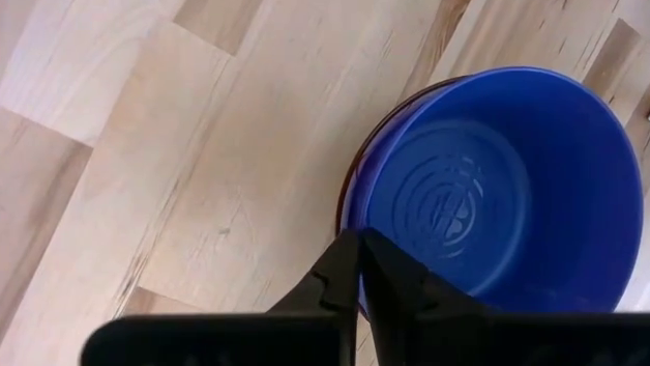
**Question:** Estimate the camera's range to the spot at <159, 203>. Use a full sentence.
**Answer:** The spot at <159, 203> lies at roughly 0.166 meters from the camera.

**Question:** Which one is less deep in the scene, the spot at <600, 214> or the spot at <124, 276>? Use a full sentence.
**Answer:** Of the spot at <600, 214> and the spot at <124, 276>, the camera is closer to the spot at <600, 214>.

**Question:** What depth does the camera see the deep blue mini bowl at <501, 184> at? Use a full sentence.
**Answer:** The scene depth at the deep blue mini bowl at <501, 184> is 0.157 meters.

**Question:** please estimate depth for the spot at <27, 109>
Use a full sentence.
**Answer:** In camera coordinates, the spot at <27, 109> has a depth of 0.150 meters.

